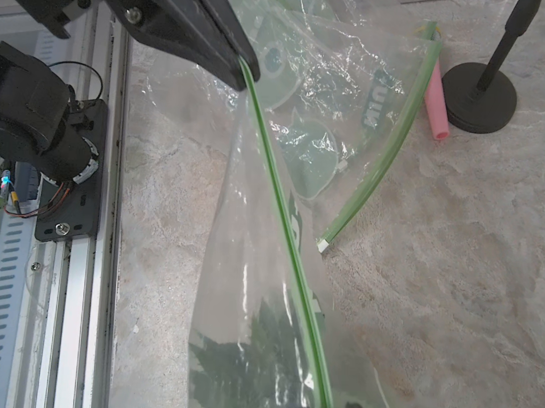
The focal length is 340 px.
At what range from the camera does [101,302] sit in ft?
1.417

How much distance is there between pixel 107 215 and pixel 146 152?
9.6 cm

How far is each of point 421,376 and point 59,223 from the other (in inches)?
18.46

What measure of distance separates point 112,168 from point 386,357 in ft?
1.412

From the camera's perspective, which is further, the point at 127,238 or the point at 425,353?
the point at 127,238

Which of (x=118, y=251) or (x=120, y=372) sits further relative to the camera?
(x=118, y=251)

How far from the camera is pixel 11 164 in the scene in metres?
0.510

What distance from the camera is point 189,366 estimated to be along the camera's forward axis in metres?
0.379

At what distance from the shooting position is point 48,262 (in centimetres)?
46.3

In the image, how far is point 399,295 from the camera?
383 mm

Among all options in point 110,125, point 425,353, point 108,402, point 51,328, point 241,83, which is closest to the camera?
point 241,83

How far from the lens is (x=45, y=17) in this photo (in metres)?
0.176

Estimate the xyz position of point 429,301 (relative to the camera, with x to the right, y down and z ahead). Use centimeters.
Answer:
(19.0, 11.0, 37.4)

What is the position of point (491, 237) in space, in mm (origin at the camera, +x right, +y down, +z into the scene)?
(284, 41, 396)

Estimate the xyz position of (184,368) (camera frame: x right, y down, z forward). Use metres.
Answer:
(-0.095, 0.172, 0.386)

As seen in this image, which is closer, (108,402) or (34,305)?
(108,402)

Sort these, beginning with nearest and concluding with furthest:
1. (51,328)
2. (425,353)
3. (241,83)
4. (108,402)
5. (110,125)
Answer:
(241,83), (425,353), (108,402), (51,328), (110,125)

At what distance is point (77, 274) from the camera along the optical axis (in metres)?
0.453

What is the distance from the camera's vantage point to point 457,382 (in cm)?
33.4

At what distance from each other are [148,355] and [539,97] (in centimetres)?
64.1

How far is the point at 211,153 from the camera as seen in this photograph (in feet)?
1.655

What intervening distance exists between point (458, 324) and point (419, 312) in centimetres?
4.6

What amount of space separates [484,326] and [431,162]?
21.4cm
